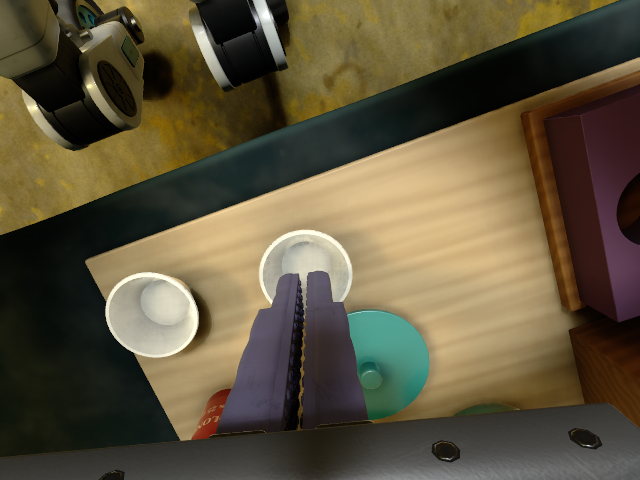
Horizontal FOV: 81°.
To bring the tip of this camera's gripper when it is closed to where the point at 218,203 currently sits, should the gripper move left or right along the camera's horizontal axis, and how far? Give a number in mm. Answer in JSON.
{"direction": "left", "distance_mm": 62}

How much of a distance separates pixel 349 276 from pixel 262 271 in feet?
0.18

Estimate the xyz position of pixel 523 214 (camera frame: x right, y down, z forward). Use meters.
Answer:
(0.139, -0.017, 0.257)

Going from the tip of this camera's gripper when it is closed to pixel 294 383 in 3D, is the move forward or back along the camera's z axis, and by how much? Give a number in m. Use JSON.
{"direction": "back", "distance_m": 0.085}

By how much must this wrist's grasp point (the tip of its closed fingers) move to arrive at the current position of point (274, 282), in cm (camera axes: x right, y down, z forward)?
(-2.2, -0.2, 3.6)

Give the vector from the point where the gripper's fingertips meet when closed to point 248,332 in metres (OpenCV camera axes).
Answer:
(-0.044, 0.039, 0.068)

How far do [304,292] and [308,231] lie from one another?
1.96 inches

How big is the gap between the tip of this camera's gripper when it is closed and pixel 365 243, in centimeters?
7.2

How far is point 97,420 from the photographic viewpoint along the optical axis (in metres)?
0.30

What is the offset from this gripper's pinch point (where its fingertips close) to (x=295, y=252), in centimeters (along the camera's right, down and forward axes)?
(-0.9, -2.1, 4.4)

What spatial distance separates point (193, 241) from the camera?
257 millimetres

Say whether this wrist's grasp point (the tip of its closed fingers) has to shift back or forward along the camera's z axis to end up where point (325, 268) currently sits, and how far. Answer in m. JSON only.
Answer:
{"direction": "forward", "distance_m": 0.047}

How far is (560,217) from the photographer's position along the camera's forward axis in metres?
0.25

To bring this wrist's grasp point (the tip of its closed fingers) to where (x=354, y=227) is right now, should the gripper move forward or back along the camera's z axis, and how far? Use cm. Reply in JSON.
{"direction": "forward", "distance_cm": 5.1}

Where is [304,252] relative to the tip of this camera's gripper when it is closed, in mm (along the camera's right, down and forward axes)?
(-3, -21, 44)

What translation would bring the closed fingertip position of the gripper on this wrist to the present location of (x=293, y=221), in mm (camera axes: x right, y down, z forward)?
(-10, -42, 49)

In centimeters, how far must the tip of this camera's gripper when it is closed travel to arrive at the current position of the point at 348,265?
3.7

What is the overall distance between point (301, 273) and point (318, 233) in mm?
41

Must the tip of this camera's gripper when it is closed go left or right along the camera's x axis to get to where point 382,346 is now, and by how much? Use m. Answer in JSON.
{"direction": "right", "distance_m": 0.052}

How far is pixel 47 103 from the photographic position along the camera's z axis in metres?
0.52
